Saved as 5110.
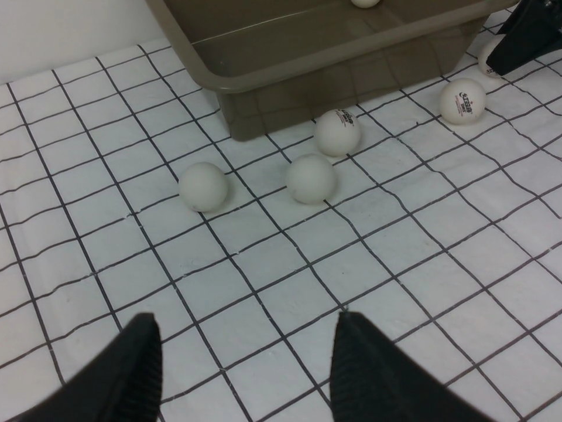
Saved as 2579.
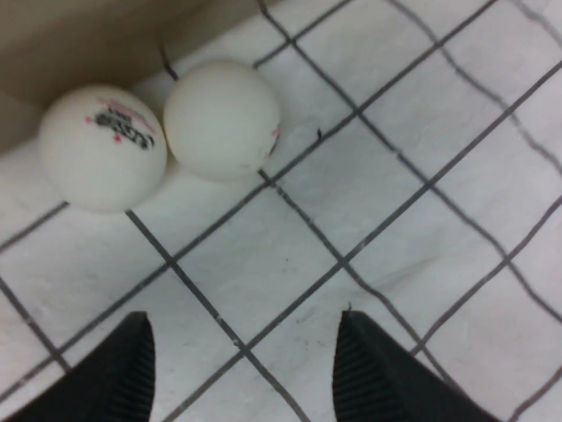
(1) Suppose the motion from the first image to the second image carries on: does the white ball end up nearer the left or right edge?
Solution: left
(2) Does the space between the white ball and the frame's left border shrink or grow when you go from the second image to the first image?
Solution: grow
